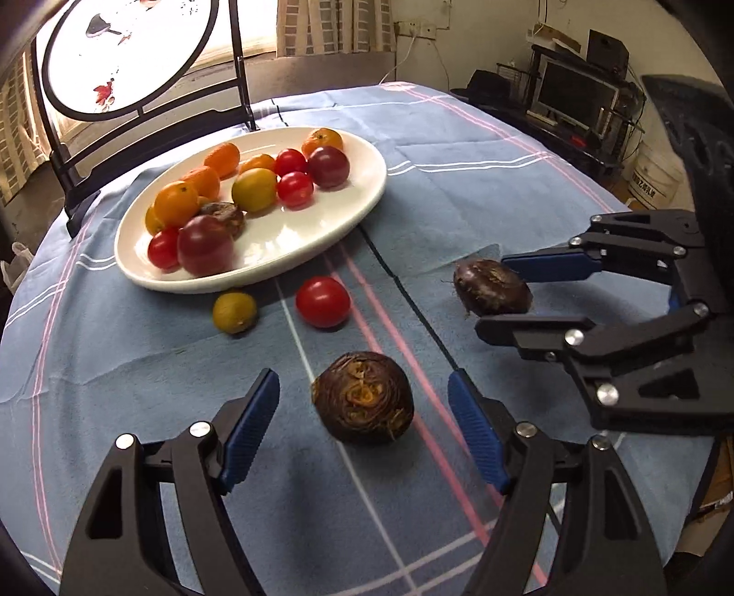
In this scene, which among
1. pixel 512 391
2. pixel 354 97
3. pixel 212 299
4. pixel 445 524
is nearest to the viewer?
pixel 445 524

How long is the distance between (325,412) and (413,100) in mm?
611

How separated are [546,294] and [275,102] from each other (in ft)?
2.079

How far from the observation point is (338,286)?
0.155 m

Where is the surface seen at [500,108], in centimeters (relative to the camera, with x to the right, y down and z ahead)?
(56.9, -79.7, 86.1)

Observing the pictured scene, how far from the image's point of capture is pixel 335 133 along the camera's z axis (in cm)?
25.3

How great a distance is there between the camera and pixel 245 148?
28.3cm

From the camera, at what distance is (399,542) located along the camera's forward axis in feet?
0.286

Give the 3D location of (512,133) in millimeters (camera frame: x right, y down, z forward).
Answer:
(250, -282, 363)

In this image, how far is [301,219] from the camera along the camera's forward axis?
0.698 ft

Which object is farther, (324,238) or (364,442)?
(324,238)

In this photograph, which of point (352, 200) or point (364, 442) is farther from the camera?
point (352, 200)

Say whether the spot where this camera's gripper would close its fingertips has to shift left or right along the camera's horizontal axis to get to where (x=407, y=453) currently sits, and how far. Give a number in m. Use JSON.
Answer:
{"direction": "right", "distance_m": 0.021}

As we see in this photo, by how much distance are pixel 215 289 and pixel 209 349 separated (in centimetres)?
3.6

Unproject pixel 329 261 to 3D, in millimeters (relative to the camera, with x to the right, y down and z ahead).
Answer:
(-23, -28, 193)

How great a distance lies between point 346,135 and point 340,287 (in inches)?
7.90

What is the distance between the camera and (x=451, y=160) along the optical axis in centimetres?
30.2

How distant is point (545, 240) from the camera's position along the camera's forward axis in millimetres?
210

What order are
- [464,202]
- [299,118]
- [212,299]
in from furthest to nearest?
[299,118], [464,202], [212,299]

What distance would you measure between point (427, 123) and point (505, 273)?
38.4 cm

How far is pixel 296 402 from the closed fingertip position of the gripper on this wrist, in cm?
3.7

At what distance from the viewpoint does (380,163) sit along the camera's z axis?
8.63 inches

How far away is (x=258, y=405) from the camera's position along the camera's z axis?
0.091m

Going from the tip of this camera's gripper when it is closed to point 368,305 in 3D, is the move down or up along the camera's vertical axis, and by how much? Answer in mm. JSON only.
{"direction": "up", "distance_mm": 32}

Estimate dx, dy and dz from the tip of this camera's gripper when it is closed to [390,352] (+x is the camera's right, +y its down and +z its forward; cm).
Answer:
(1.5, -0.7, 2.1)

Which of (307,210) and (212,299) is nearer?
(212,299)

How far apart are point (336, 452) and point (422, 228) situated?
0.168 meters
